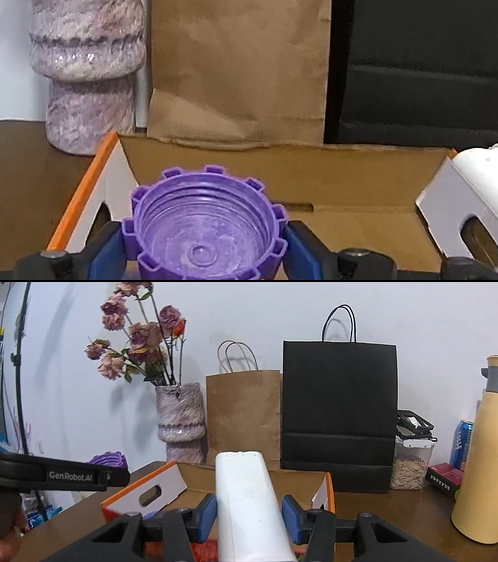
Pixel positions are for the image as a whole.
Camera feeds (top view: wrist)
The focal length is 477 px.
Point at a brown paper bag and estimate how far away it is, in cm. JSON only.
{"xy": [241, 33], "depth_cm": 51.5}
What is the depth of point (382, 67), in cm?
47.5
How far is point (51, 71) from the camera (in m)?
0.48
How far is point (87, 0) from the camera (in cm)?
45.3
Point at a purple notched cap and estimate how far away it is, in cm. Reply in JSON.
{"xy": [207, 237], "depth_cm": 15.3}
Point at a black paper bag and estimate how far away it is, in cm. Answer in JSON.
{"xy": [445, 14], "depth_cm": 45.0}
